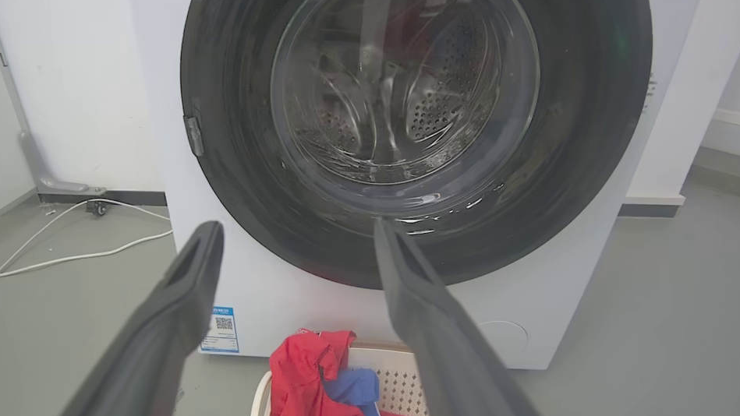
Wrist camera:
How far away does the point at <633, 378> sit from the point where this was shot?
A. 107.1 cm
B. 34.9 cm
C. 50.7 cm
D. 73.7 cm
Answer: D
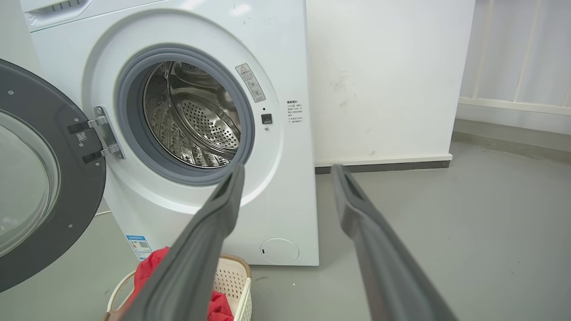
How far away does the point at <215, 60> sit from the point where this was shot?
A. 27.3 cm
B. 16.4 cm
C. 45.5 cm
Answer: C
